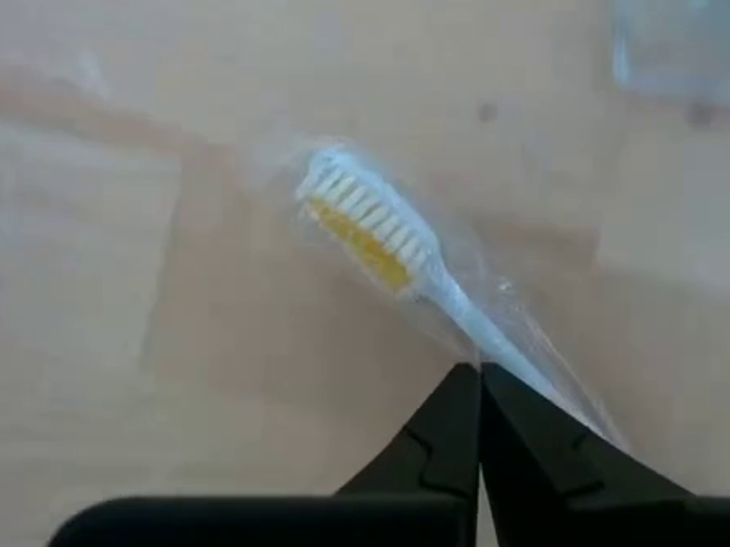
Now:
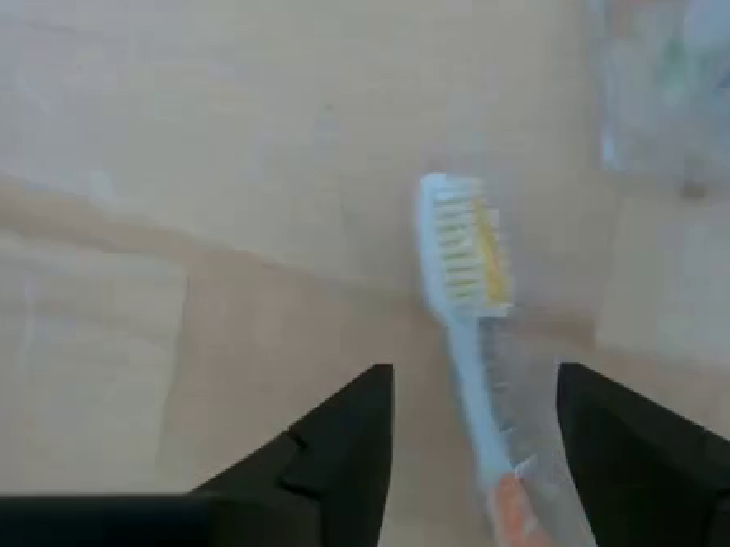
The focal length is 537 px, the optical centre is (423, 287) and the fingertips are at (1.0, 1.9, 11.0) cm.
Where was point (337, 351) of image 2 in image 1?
[328, 259]
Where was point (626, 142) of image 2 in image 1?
[640, 59]
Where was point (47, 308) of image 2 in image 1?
[25, 197]
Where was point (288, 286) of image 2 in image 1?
[280, 193]
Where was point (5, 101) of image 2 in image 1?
out of view
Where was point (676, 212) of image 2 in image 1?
[683, 135]
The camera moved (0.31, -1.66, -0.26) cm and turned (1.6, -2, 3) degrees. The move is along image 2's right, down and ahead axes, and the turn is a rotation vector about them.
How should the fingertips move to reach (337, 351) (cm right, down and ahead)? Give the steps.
Same point in image 1: (328, 259)
Lens distortion: small
With the camera's turn undone = (328, 259) rotated by (-1.6, 2, -3) degrees = (346, 279)
Shift in y = 279 - 351 = -72 px
Pixels from centre = 279 - 287 = -8 px
Depth = (focal length · move down - pixels from centre · move ahead) / shift = (537 · (-1.66) - (-8) · (-0.26)) / (-72) = (-891.42 - 2.08) / (-72) = -893.5 / (-72) = 12.4 cm
Right of the camera = (x - centre x) · depth / focal length = (337 - 423) · 12.4 / 537 = -2.0 cm
Down from the camera = (y - centre y) · depth / focal length = (351 - 287) · 12.4 / 537 = 1.5 cm
From the fingertips = (right, down, depth) - fingertips = (-2.0, 1.5, 12.4) - (1.0, 1.9, 11.0) = (-3.0, -0.4, 1.4) cm
Between the fingers? maybe
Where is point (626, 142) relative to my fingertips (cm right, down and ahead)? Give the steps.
Same point in image 1: (640, 59)
Lens distortion: small
With the camera's turn undone = (640, 59) rotated by (-1.6, 2, -3) degrees = (647, 62)
Shift in y = 62 - 142 = -80 px
Pixels from centre = 62 - 287 = -225 px
Depth = (focal length · move down - pixels from centre · move ahead) / shift = (537 · (-1.66) - (-225) · (-0.26)) / (-80) = (-891.42 - 58.5) / (-80) = -949.92 / (-80) = 11.9 cm
Right of the camera = (x - centre x) · depth / focal length = (626 - 423) · 11.9 / 537 = 4.5 cm
Down from the camera = (y - centre y) · depth / focal length = (142 - 287) · 11.9 / 537 = -3.2 cm
From the fingertips = (right, down, depth) - fingertips = (4.5, -3.2, 11.9) - (1.0, 1.9, 11.0) = (3.5, -5.1, 0.9) cm
Between the fingers? no
